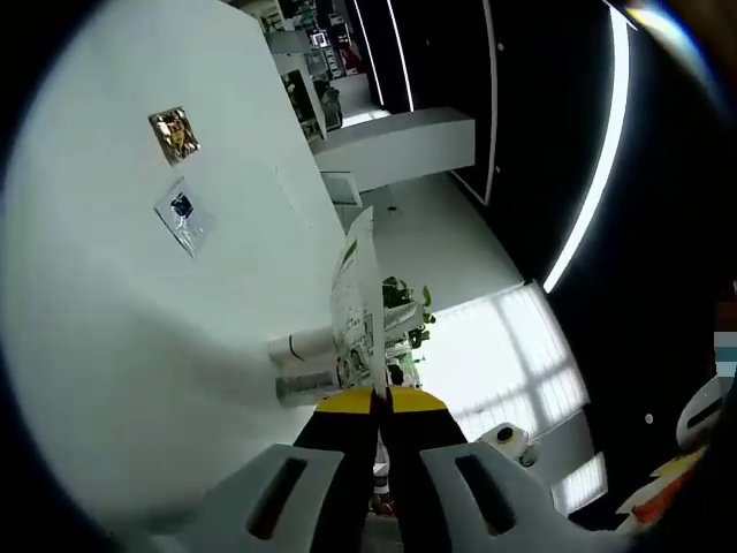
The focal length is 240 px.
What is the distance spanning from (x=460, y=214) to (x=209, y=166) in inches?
142.67

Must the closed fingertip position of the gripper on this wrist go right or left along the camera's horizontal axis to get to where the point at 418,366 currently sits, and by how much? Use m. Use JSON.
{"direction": "right", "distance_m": 0.479}

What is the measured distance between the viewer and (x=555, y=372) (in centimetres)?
203.7

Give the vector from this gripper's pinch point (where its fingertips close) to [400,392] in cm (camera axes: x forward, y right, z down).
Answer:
(-2.7, 1.4, 0.0)

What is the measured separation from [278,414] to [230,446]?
95mm

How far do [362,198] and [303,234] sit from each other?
3468 millimetres

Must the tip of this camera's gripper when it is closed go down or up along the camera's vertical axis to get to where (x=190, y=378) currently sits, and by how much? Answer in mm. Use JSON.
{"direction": "down", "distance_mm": 29}

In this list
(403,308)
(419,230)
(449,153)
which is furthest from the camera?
(419,230)

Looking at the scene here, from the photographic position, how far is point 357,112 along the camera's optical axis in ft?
17.540

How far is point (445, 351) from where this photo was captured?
2.492 metres

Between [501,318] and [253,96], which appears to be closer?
[253,96]

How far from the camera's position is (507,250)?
2.998m

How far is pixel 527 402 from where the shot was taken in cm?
196.4

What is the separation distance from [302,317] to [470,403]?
240.6 cm

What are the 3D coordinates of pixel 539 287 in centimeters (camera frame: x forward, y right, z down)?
(262.2, 213.3, 15.1)

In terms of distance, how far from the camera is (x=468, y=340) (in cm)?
250.7

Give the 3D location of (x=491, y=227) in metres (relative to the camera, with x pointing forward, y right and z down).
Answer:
(3.243, 1.718, -0.707)

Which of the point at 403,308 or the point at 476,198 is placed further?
the point at 476,198

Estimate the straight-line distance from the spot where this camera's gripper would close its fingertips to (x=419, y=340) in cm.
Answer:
106.6

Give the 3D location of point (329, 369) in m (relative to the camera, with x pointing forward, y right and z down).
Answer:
(0.256, -0.049, 0.104)

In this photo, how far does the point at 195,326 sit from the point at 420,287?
283.2 cm

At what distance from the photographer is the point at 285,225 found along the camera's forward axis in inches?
17.89

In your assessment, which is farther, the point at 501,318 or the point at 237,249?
the point at 501,318

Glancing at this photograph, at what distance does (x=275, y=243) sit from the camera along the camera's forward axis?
39.0 cm

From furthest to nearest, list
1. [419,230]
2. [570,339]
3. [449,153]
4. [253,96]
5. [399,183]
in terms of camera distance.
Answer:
1. [399,183]
2. [419,230]
3. [449,153]
4. [570,339]
5. [253,96]

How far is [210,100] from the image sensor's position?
22.2 centimetres

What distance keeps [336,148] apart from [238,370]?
9.435 feet
